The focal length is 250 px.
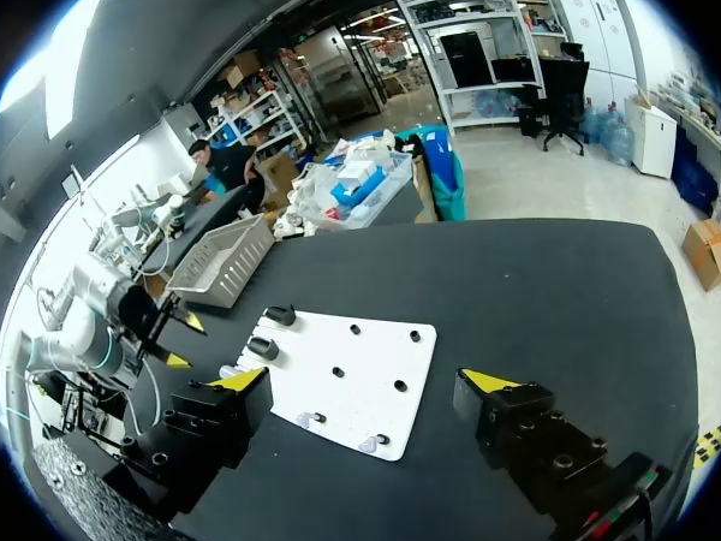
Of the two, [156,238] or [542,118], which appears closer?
[542,118]

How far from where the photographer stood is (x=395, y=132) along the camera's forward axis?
314.4 cm

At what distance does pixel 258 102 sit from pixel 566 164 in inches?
150.82

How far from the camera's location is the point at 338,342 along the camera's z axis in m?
0.32

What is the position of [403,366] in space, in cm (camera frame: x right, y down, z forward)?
(4.7, 10.5, 26.3)

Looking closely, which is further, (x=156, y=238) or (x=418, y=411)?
(x=156, y=238)

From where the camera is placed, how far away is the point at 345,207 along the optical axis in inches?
31.89

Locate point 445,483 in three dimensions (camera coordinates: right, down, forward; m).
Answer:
(0.078, 0.198, 0.163)

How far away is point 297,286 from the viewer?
452 millimetres

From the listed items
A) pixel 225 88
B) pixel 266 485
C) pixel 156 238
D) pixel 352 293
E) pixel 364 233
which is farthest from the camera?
pixel 225 88

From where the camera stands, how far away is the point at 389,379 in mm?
259

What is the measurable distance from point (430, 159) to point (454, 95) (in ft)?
6.83

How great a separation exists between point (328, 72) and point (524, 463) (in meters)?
5.77

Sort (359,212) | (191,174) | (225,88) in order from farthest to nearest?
(191,174) > (225,88) > (359,212)

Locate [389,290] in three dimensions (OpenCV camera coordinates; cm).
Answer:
(4.2, 2.8, 35.7)

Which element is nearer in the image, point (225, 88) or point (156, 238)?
point (156, 238)

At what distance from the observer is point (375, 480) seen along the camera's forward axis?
190mm

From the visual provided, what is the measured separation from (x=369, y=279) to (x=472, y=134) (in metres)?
2.88

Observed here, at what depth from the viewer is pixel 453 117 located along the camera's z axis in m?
2.55

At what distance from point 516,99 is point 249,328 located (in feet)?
10.22

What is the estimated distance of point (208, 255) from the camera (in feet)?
2.44

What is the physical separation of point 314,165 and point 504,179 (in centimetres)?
142.5

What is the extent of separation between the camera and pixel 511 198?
1486mm
